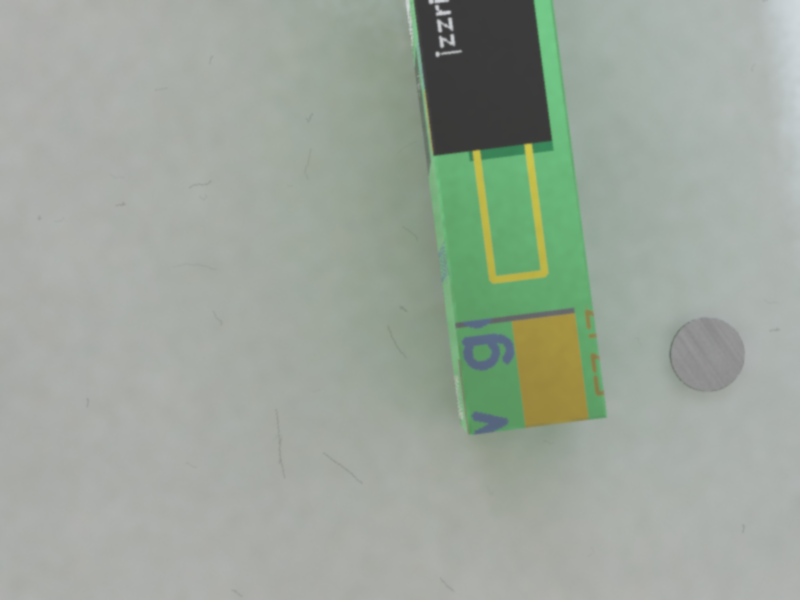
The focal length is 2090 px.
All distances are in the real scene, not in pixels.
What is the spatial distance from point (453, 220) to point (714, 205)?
0.383ft

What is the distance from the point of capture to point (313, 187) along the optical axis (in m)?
0.636

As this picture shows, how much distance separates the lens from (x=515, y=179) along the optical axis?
553 mm

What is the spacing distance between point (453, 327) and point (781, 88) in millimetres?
141

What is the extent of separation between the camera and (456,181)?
55.3cm

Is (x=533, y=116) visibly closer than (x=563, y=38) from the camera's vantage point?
Yes

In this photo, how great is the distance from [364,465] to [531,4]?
158 millimetres

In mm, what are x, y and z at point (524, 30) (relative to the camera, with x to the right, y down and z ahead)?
(33, -71, 554)

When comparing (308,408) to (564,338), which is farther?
(308,408)

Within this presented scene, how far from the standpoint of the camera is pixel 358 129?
2.088 ft

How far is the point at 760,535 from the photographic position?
24.93 inches

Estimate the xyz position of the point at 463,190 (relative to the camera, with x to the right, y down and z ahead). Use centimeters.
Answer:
(1.7, -2.9, 55.3)

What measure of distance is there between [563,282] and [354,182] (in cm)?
10.6

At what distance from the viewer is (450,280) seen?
553 mm

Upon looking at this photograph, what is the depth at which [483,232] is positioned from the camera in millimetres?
552

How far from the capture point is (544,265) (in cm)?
55.2

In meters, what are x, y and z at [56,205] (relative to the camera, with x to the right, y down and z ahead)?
(-0.105, -0.029, 0.636)

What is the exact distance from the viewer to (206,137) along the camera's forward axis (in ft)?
2.088

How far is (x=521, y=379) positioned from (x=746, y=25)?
0.154 meters

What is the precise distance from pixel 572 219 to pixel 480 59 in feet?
0.160
